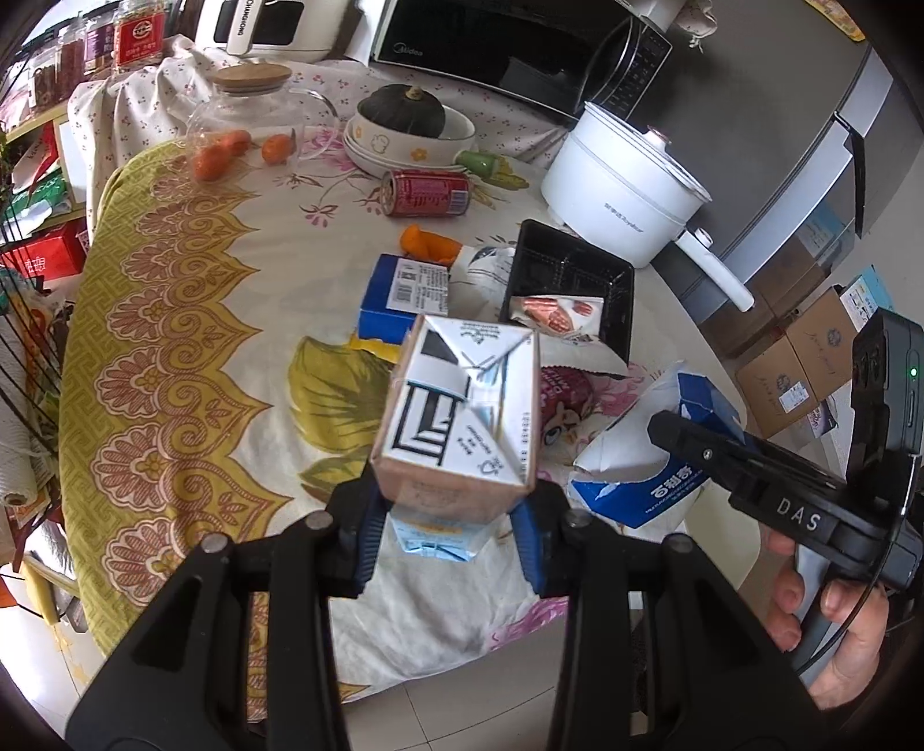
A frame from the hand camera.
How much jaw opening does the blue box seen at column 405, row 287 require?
approx. 5.6 centimeters
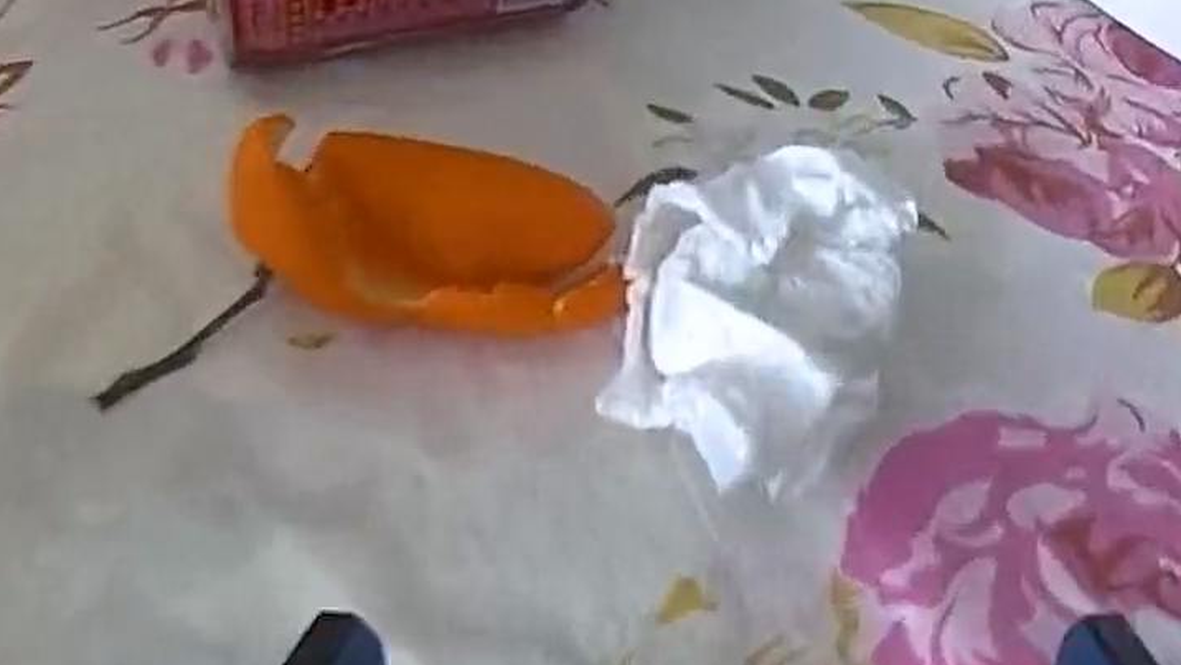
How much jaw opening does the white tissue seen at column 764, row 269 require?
approx. 4.3 centimeters
